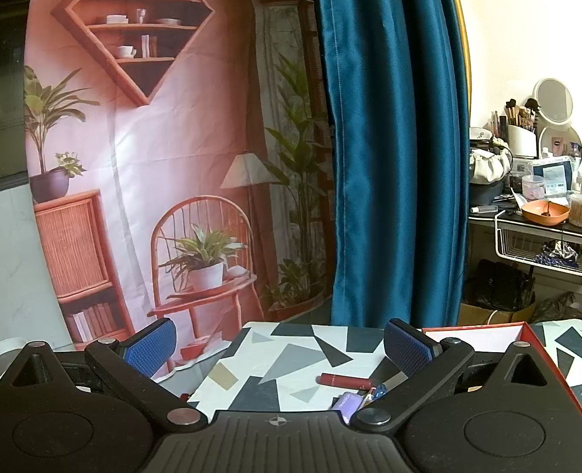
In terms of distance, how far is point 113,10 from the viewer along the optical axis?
0.71m

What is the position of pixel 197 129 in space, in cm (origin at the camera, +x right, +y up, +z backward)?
(-30.4, 35.3, -99.3)

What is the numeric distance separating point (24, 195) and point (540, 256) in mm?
2145

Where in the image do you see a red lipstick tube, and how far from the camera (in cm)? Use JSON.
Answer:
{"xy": [344, 381], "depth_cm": 55.7}

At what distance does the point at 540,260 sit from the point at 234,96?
1115mm

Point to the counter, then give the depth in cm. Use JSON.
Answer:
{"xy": [285, 355], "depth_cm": 67.9}

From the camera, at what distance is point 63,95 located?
677 mm

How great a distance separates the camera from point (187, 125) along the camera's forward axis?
3.175 ft

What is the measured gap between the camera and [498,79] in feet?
3.20

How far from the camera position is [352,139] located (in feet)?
2.07

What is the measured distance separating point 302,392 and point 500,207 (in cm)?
76.9

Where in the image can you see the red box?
(545,352)

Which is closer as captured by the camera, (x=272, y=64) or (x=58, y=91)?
(x=58, y=91)

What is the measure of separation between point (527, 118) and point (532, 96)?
145 millimetres

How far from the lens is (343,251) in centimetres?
71.3

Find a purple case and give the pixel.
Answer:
(347, 405)

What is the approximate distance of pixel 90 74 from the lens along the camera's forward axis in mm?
720

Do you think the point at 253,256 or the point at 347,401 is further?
the point at 253,256

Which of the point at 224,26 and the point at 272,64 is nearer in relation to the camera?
the point at 224,26

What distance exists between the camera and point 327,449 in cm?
5.0

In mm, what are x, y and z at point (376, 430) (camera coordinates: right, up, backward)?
(18, -39, -55)
